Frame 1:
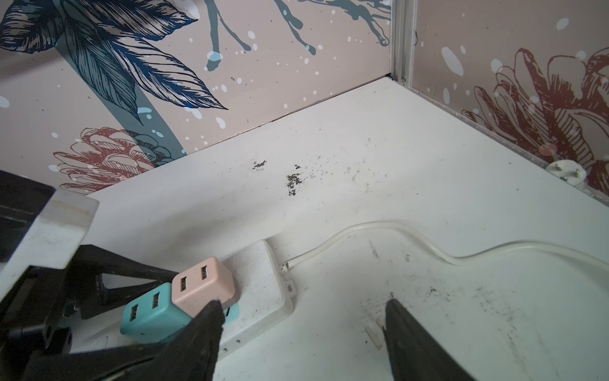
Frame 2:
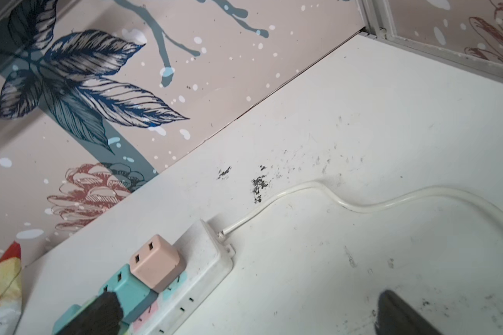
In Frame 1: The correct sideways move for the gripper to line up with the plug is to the left.
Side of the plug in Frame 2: left.
